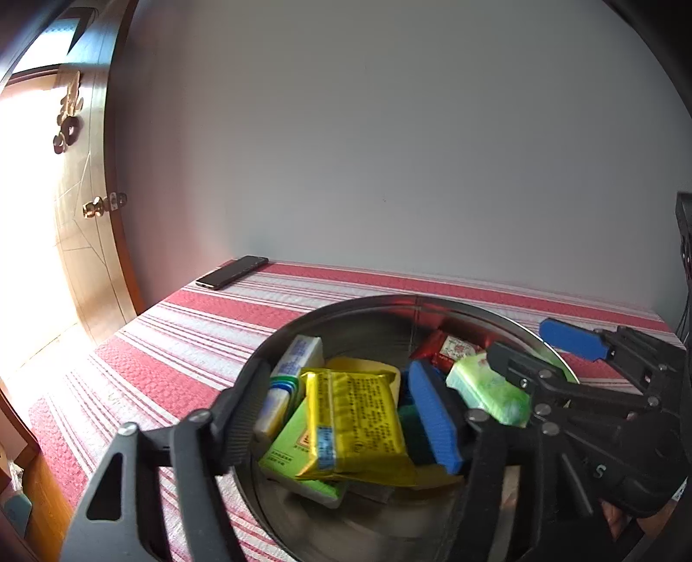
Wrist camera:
Operator: How far is the phone seen at column 232, row 273 from me, looking through this camera (centimeters)?
Robot: 48.3 centimetres.
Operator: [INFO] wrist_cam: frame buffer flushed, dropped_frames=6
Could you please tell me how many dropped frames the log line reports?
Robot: 6 frames
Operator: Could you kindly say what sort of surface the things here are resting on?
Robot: They are resting on a surface covered with a striped red-and-white cloth.
Operator: What's the range from the camera to the light green box seen at column 294, row 450 (centimeters)?
Robot: 12.5 centimetres.
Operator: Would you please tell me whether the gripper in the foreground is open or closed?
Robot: It is open.
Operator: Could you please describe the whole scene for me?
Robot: A round metal bowl holding a mix of colourful packets and boxes sits on a red-and-white striped cloth, with black gripper parts in the foreground. A dark phone lies on the cloth further back. Behind it are a plain grey wall and, to the left, an open door with bright light coming through.
Operator: i need the depth for the spot at column 430, row 112
I need it in centimeters.
Robot: 34.5 centimetres.
Operator: quick q: the round metal bowl seen at column 346, row 303 under 58 centimetres from the cam?
Robot: Yes.
